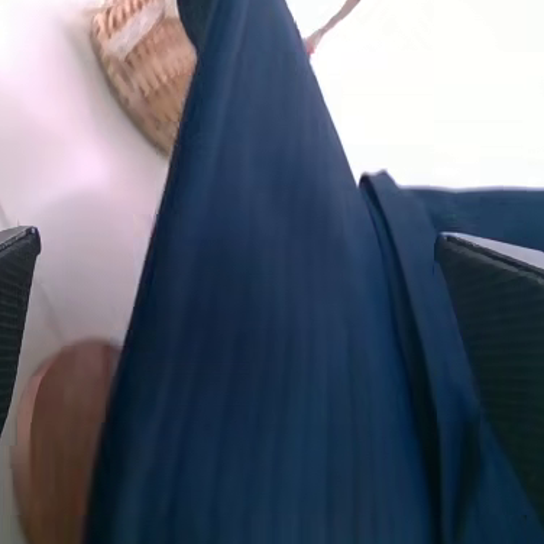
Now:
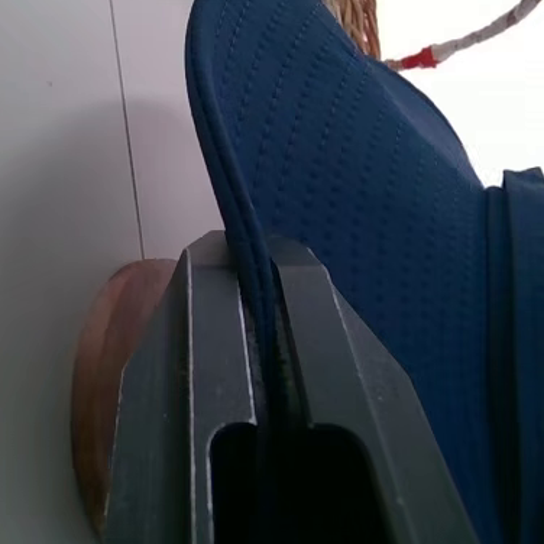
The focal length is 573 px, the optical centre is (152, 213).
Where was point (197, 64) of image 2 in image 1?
on the gripper
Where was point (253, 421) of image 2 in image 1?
on the gripper
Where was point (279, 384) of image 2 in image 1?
on the gripper
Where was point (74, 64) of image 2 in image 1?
out of view
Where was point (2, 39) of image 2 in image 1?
out of view
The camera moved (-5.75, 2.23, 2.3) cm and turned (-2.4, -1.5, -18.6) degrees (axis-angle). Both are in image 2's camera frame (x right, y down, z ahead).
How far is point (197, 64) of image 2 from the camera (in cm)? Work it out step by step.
In image 1: it moves with the camera, so can't triangulate
Depth ≈ 9.3 cm
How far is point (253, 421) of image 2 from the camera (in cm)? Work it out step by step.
In image 1: it moves with the camera, so can't triangulate
Depth ≈ 6.0 cm
